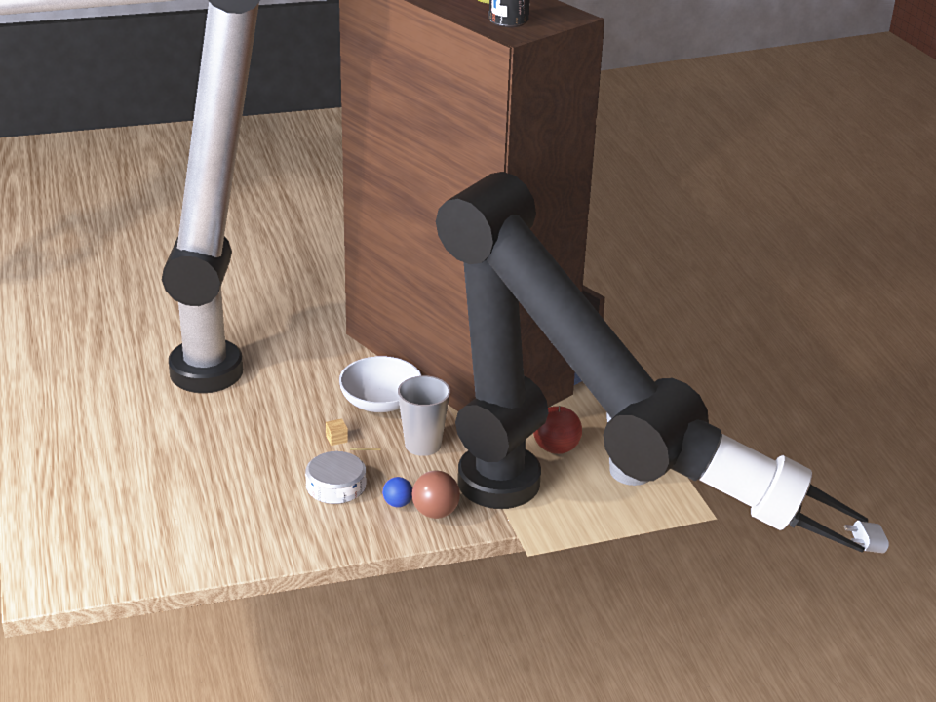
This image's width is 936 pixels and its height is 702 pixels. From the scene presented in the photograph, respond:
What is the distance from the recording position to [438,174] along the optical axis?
211.3cm

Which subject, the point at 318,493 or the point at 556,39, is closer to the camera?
the point at 556,39

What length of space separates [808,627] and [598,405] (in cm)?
90.5

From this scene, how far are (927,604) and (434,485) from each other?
55.38 inches

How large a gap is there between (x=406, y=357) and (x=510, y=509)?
1.196 feet

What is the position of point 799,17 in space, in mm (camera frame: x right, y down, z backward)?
(1211, -1218, -5423)

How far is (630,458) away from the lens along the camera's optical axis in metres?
1.781

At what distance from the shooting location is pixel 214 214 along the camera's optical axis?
2.164 meters

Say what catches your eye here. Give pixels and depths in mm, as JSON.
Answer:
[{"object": "bowl", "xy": [375, 382], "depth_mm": 2339}, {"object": "cube", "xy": [336, 432], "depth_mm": 2202}]

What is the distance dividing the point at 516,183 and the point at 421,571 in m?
1.308

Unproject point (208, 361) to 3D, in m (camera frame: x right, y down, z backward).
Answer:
(-0.403, 0.016, -2.306)

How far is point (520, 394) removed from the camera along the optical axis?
2036 millimetres

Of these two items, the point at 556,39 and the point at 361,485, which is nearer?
the point at 556,39

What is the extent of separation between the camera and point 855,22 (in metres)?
5.533

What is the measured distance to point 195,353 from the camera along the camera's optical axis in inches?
90.42

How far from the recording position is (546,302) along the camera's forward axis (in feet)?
6.049

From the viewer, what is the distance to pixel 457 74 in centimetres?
200.0

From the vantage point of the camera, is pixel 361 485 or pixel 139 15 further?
pixel 139 15
